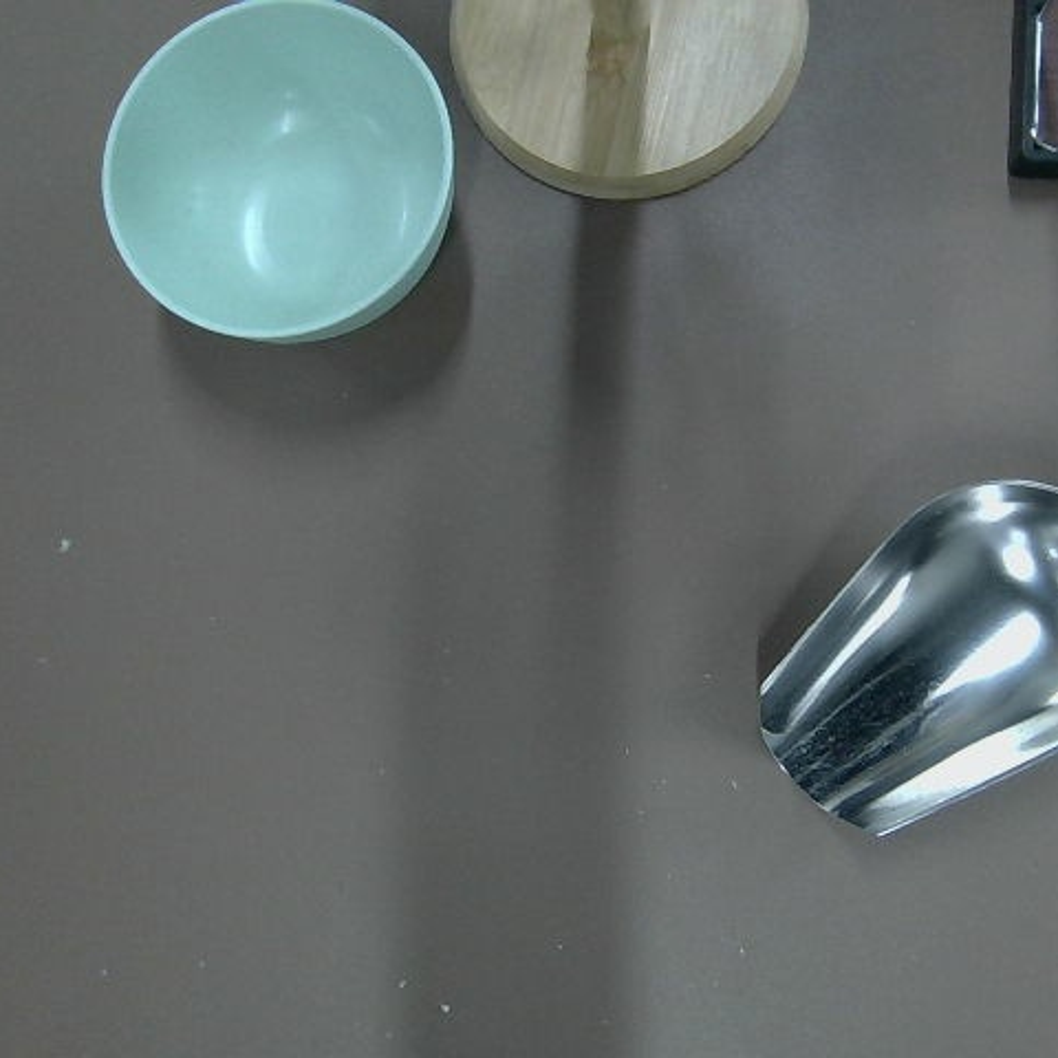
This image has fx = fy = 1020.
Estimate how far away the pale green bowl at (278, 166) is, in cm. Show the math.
Actual size ≈ 13.1 cm
Edge pixels: (104, 170), (450, 170)
Size in the image = 450 - 104 = 346 px
Depth = focal length × actual size / size in the image = 1020 × 13.1 / 346 = 38.6 cm
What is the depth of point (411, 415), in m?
0.425
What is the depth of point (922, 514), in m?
0.371
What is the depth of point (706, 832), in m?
0.399
